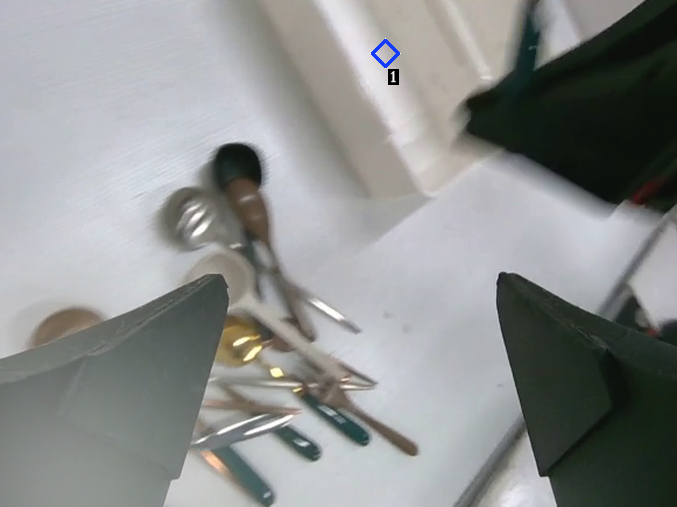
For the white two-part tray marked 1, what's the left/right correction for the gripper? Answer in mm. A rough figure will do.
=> right: 17 millimetres
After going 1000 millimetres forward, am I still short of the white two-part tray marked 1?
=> no
